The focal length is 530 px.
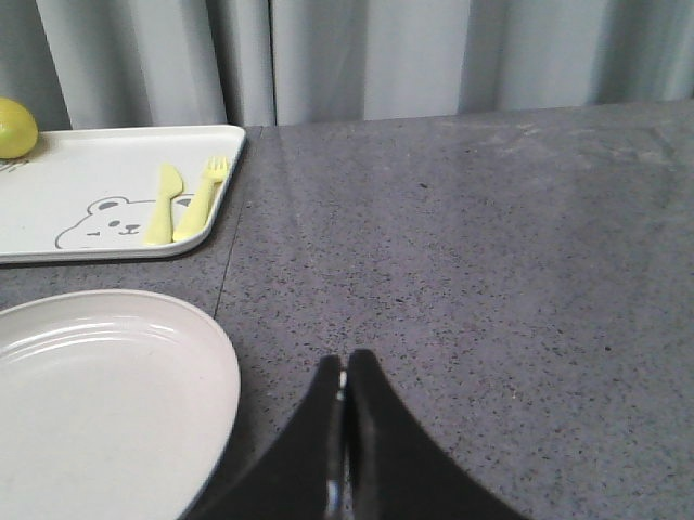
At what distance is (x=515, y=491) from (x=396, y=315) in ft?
0.434

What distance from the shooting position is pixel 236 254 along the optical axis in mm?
422

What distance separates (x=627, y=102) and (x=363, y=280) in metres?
0.520

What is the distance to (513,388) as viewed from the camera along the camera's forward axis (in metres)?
0.295

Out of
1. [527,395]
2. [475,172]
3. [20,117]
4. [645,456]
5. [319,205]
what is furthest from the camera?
[20,117]

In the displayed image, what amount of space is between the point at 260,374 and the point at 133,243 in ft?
0.623

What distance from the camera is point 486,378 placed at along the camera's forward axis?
302 mm

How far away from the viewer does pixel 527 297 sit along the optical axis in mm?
361

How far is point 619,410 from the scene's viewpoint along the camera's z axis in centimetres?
28.0

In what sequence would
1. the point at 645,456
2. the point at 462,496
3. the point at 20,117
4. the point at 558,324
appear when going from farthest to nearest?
1. the point at 20,117
2. the point at 558,324
3. the point at 645,456
4. the point at 462,496

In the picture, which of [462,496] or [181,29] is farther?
[181,29]

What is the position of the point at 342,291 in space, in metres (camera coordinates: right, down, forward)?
(-0.001, 0.031, 0.374)

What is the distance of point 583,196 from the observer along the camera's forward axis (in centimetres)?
47.8

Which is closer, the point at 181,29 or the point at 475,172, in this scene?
the point at 475,172

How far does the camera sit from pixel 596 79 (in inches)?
26.60

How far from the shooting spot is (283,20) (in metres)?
0.596

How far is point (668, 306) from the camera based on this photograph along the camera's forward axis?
34.9 cm

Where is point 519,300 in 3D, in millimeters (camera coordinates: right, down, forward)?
(118, 36, 359)

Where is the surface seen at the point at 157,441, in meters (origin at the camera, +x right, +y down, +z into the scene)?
(-0.095, 0.099, 0.276)

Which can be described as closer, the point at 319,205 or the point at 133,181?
the point at 319,205

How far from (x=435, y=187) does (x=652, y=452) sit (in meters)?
0.299

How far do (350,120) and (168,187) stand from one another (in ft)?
0.886

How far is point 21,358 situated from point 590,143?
55.5 centimetres
